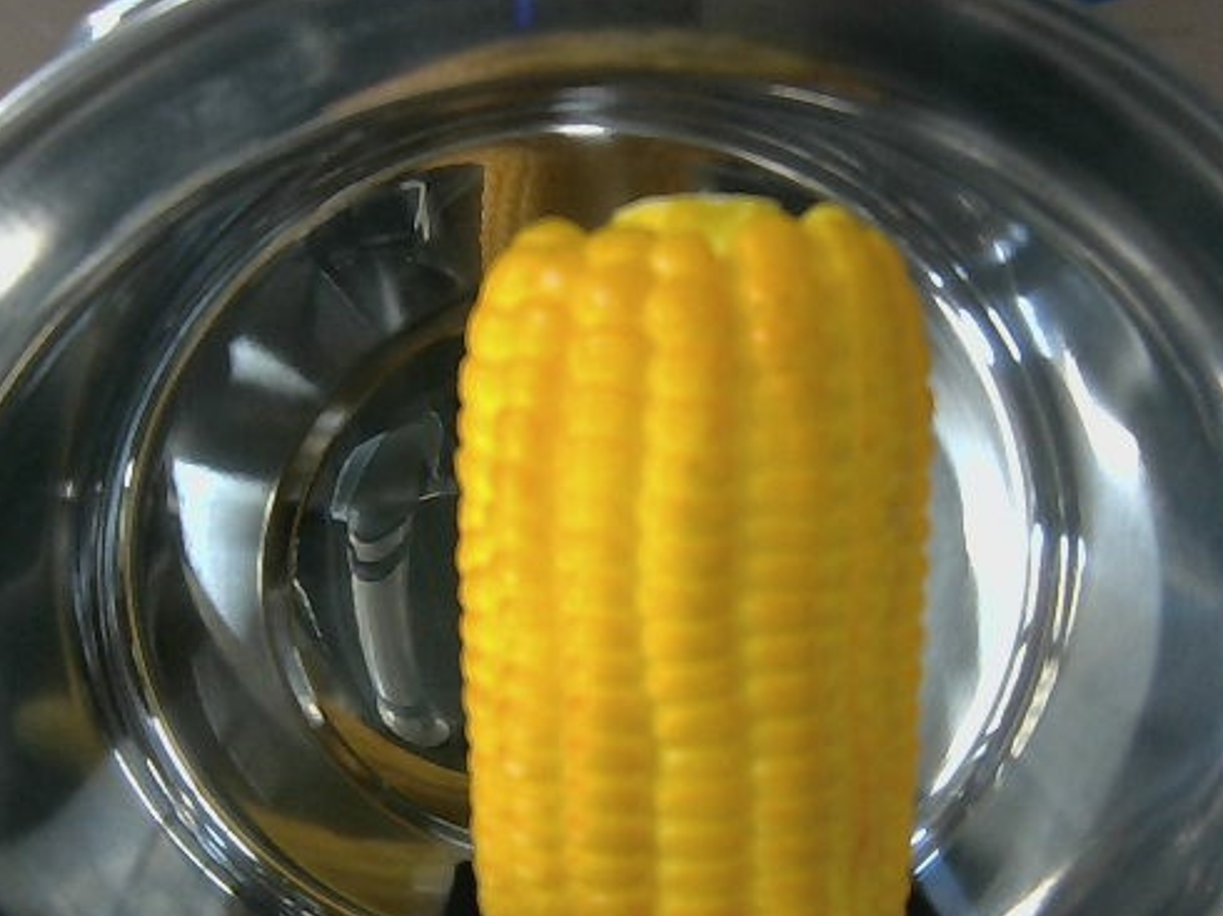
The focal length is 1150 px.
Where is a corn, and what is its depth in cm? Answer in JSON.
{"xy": [697, 433], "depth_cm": 10.6}
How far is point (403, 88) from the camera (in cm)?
14.3
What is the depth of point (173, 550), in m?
0.22
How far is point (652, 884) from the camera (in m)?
0.12
